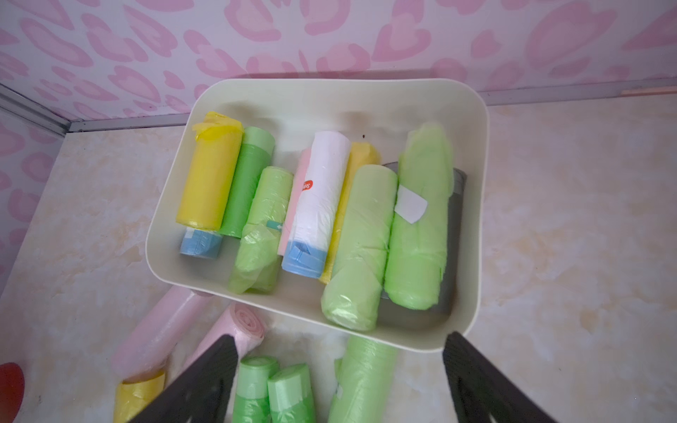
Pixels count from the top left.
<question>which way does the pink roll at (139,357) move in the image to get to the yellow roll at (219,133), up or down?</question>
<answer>up</answer>
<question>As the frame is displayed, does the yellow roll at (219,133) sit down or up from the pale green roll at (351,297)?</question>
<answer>up</answer>
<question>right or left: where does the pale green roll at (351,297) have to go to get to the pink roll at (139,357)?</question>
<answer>left</answer>
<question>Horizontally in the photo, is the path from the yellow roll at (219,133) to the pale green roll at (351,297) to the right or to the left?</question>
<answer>right</answer>
